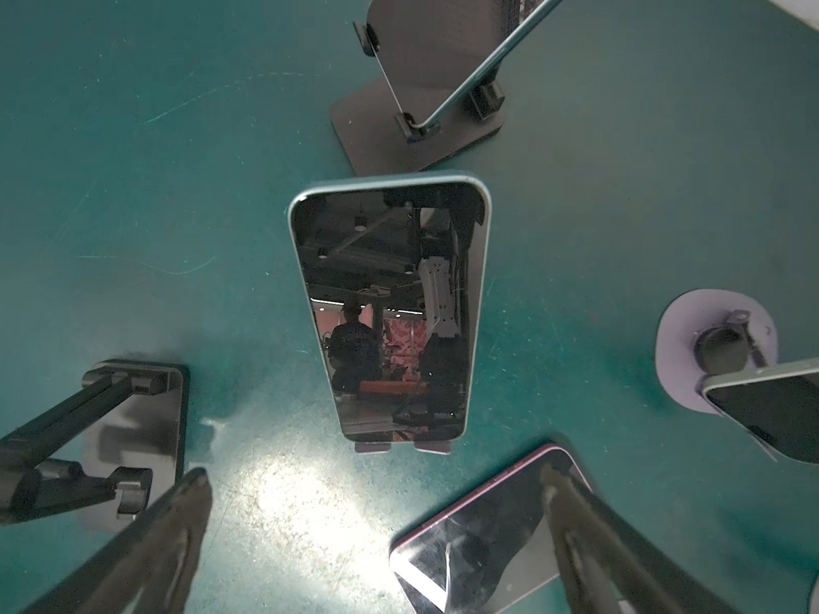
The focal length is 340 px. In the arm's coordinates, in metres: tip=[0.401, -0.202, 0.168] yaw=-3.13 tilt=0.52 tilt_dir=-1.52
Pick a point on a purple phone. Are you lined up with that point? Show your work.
Purple phone: pixel (477, 557)
Spot straight below the gripper: (375, 407)
Error right in the image ≈ 0.070 m
Error up in the image ≈ -0.114 m
Image right, in the arm's axes = (cos(yaw), sin(yaw)) = (cos(-3.13), sin(-3.13)) = (-1.000, -0.012)
Image up, in the arm's axes = (-sin(yaw), cos(yaw)) = (0.012, -1.000)
Move = error right · image right + error up · image up = 0.070 · (-1.000, -0.012) + (-0.114) · (0.012, -1.000) = (-0.071, 0.113) m
Goal = tip + move = (0.401, -0.202) + (-0.071, 0.113) = (0.330, -0.089) m
Length of the move = √((-0.071)² + 0.113²) = 0.133 m
Lined up (within 0.02 m)? 0.133 ≥ 0.02, so no
